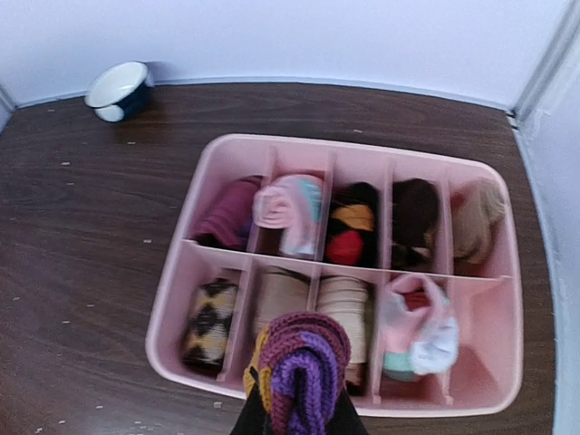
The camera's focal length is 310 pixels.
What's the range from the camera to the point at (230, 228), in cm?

27.7 cm

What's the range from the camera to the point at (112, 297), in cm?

31.6 cm

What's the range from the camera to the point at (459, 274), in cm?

29.5 cm

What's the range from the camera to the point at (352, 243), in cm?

28.3 cm

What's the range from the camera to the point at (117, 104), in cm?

38.7 cm

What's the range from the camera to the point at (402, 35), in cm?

38.6 cm

